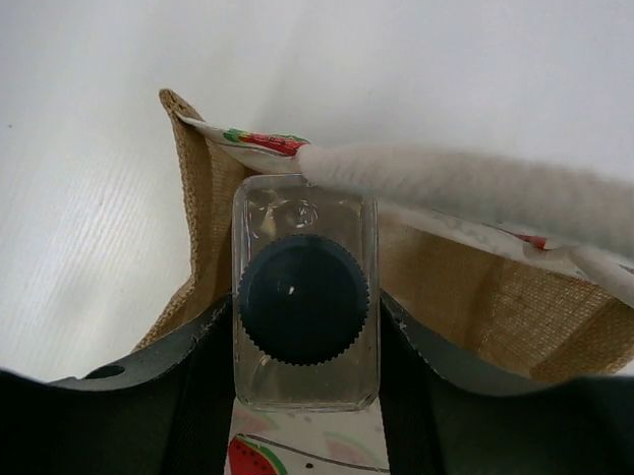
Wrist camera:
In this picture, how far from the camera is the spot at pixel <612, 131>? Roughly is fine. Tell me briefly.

31 centimeters from the camera.

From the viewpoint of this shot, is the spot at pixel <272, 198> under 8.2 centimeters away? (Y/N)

N

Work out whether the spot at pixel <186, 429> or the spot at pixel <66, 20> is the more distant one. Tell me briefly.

It's the spot at pixel <66, 20>.

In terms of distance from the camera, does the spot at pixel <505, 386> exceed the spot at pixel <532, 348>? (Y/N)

N

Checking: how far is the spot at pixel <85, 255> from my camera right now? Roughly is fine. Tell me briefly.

The camera is 29 centimeters from the spot at pixel <85, 255>.

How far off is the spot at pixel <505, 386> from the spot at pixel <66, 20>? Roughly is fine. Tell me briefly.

I'd say 36 centimeters.

